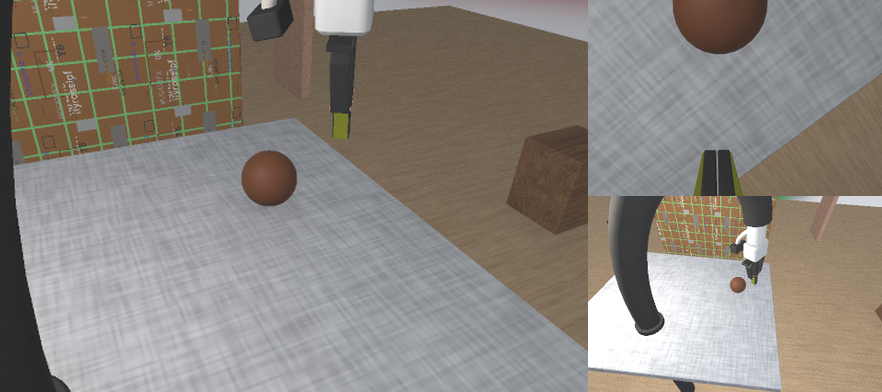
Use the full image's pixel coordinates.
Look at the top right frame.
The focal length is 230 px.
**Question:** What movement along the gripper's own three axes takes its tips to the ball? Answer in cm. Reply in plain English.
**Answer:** Approximately 0.1 centimeters to the right, 8.2 centimeters up and 3.5 centimeters forward.

